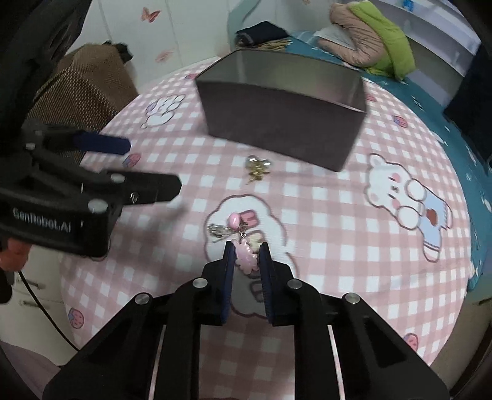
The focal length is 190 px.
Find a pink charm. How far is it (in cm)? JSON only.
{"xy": [246, 261], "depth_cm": 12.8}
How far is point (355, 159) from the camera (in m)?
0.162
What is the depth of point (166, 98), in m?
0.248
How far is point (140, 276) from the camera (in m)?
0.126
